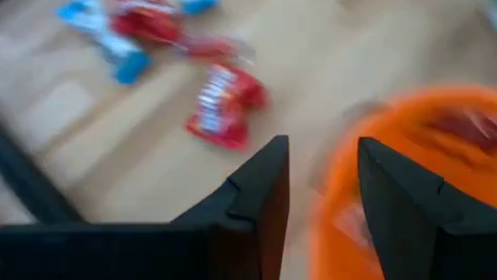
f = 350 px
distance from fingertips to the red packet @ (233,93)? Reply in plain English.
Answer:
Estimated at 0.192 m.
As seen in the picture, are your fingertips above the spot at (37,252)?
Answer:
Yes.
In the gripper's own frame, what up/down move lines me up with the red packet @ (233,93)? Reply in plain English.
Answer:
Move 0.046 m down.
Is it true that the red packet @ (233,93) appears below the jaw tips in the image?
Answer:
No.
